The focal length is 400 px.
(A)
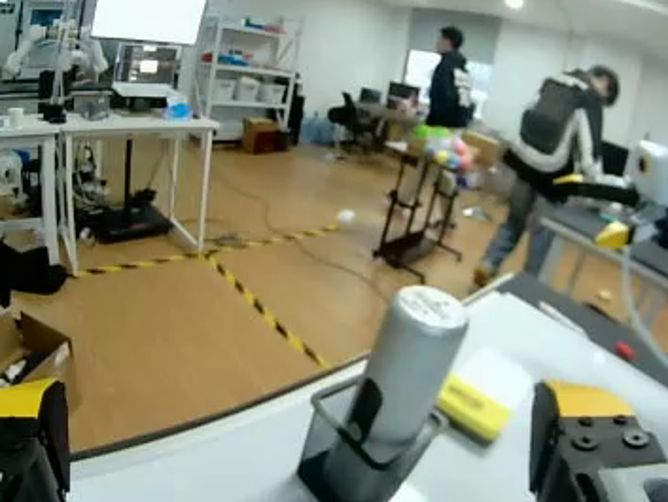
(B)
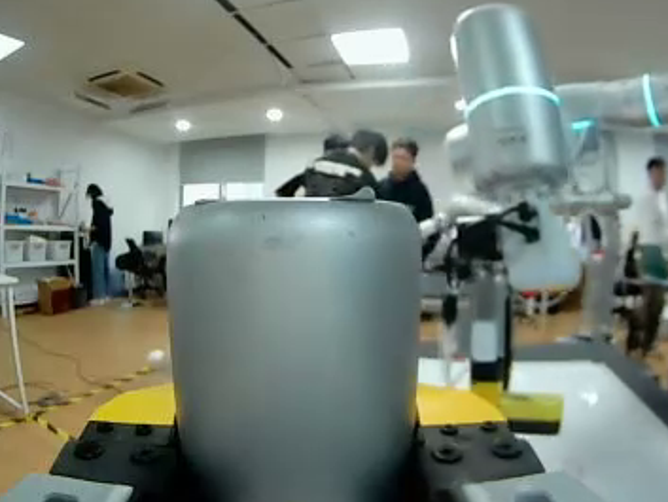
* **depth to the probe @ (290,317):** 7 cm.
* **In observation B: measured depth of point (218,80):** 383 cm.
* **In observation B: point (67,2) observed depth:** 200 cm.
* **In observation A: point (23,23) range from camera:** 335 cm.
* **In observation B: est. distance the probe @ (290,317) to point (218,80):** 434 cm.
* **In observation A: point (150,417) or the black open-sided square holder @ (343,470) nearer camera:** The black open-sided square holder @ (343,470).
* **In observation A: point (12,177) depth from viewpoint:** 221 cm.
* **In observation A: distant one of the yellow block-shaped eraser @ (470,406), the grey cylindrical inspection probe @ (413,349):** The yellow block-shaped eraser.
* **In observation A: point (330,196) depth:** 359 cm.
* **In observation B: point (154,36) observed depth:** 275 cm.
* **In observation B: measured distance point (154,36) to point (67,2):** 87 cm.
